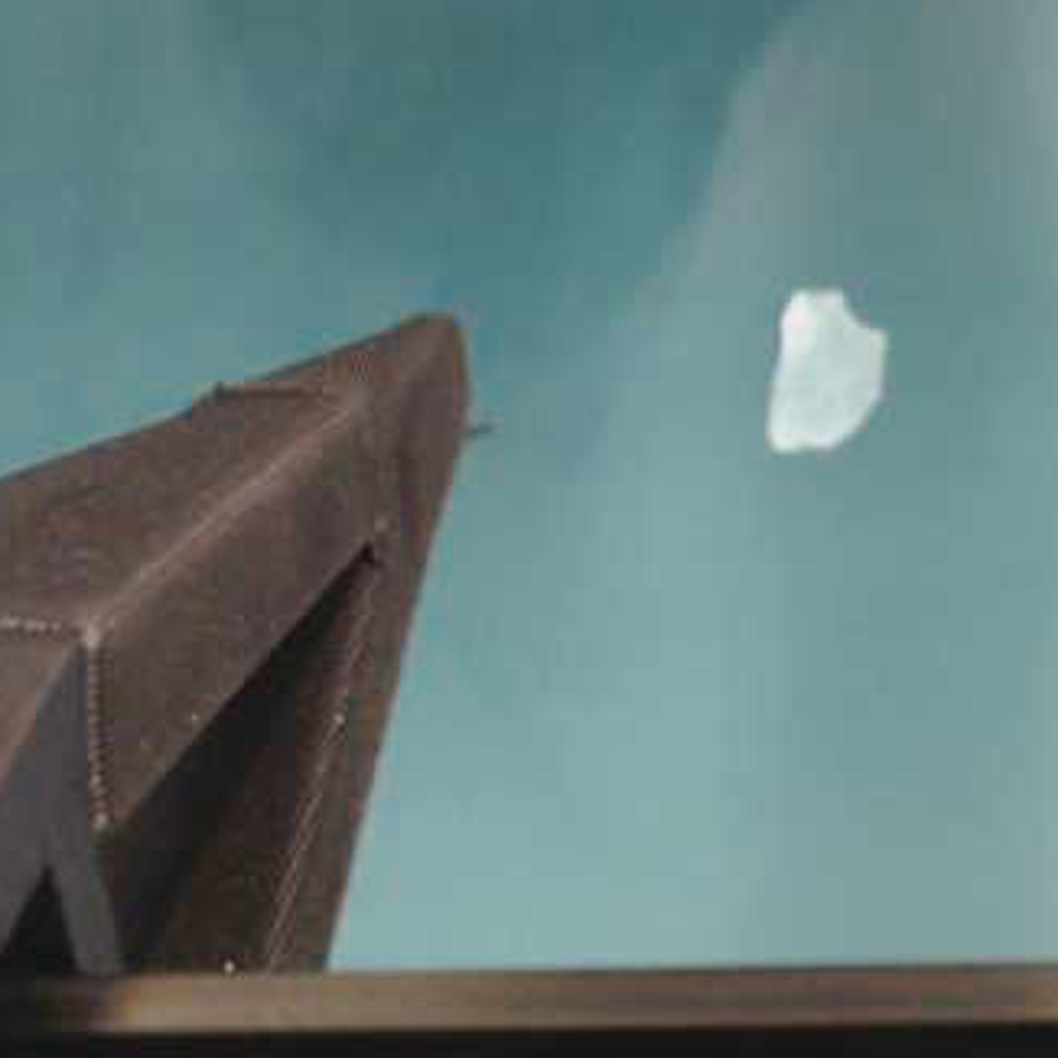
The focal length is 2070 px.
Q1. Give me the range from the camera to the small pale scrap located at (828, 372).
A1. 230 mm

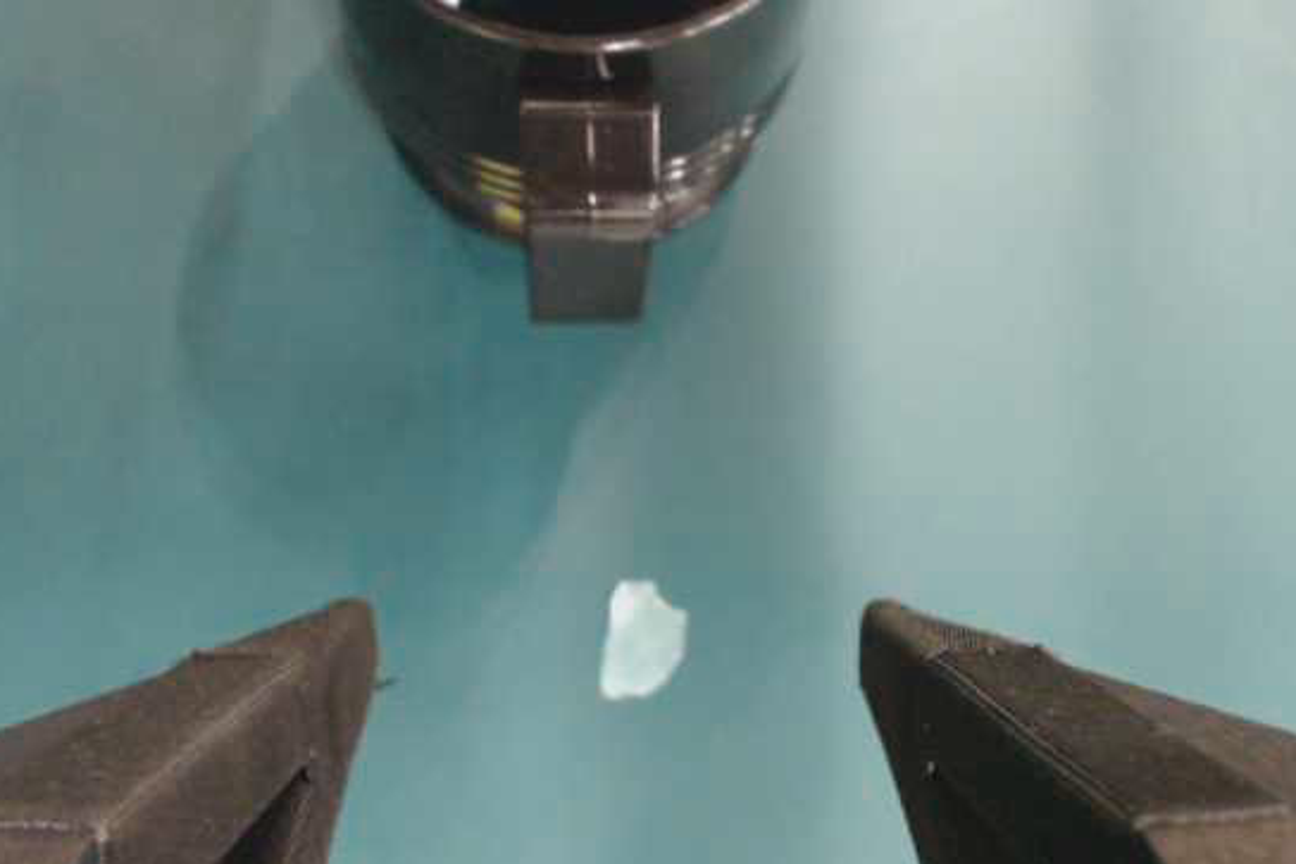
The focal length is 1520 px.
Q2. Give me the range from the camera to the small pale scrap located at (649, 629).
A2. 230 mm

